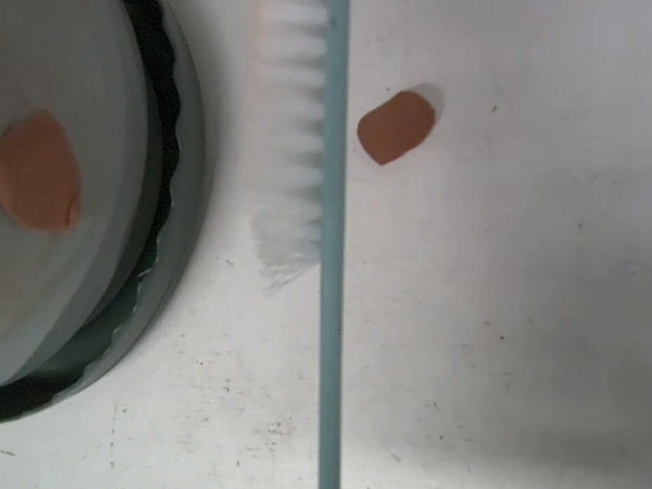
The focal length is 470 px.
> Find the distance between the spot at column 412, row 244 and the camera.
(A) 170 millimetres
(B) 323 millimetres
A
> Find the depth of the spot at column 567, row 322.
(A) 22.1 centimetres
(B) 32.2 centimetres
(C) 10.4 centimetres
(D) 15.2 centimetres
D
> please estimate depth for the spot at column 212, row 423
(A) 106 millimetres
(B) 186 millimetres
B
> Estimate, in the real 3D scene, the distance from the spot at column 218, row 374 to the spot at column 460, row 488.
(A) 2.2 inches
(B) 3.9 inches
B
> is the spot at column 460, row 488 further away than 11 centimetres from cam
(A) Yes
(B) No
A
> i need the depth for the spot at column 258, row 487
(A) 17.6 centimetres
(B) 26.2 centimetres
A
